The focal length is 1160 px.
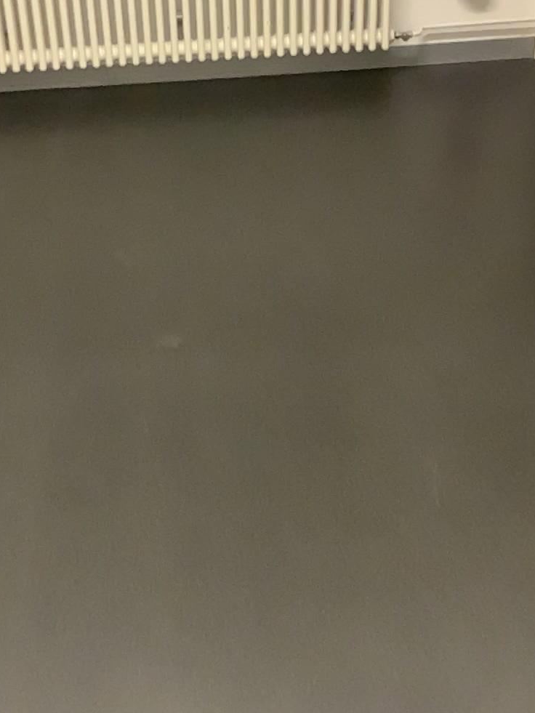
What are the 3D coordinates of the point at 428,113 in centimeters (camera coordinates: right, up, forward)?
(53, 80, 378)

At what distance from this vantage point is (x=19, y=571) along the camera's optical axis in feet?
6.60

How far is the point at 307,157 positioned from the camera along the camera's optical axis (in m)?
3.50

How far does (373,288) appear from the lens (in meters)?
2.81

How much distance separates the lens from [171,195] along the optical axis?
3290 millimetres

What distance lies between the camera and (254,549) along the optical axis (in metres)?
2.05

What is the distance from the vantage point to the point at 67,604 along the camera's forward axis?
6.39ft

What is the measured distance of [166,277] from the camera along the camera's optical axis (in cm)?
288

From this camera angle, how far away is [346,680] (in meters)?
1.81

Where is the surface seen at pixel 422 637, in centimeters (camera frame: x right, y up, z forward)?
(24, -44, 188)

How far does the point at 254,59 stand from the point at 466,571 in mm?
2550

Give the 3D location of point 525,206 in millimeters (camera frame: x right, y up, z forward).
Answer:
(709, 412, 3188)

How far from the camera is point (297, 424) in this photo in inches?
92.8
